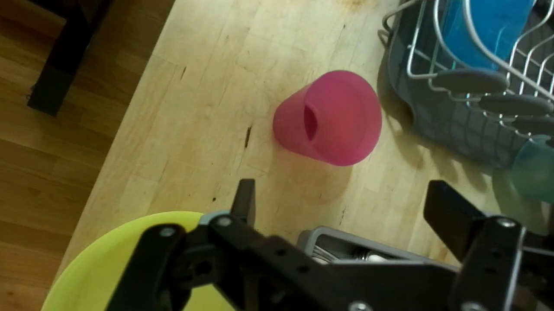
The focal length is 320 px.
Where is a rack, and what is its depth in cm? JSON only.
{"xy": [470, 82], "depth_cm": 26.3}
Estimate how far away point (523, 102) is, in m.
0.272
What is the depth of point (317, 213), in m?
0.343
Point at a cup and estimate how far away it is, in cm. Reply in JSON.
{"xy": [327, 118], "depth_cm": 32.7}
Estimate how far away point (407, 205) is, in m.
0.396
